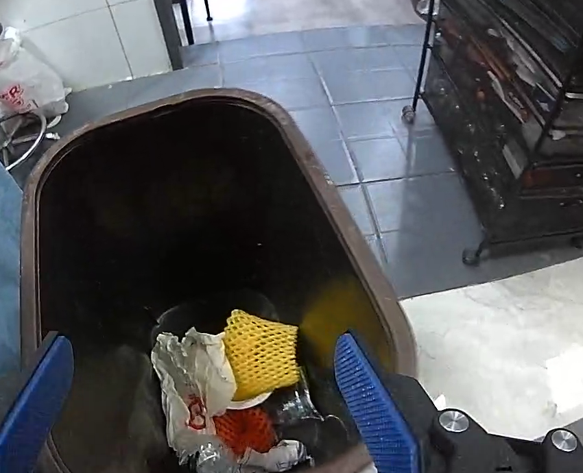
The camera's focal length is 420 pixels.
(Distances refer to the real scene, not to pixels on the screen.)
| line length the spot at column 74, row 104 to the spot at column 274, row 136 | 45 in |
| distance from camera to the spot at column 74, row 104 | 46 in |
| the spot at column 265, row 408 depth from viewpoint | 17 in |
